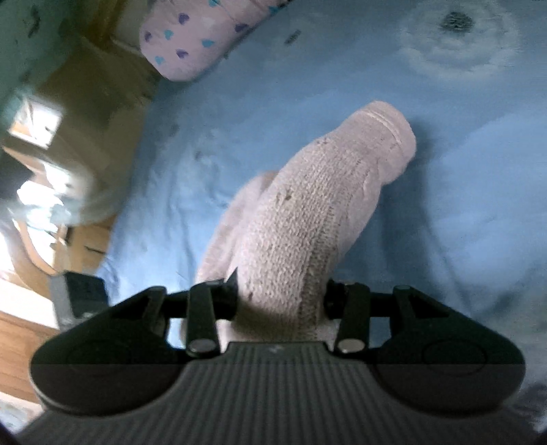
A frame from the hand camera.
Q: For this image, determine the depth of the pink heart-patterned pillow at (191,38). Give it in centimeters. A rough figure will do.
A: 66 cm
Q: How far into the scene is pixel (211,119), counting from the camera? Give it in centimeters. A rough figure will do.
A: 64 cm
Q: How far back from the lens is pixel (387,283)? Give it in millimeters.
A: 194 mm
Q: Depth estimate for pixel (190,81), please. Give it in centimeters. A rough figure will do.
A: 105 cm
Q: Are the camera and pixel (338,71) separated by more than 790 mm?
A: No
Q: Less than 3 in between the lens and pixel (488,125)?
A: No
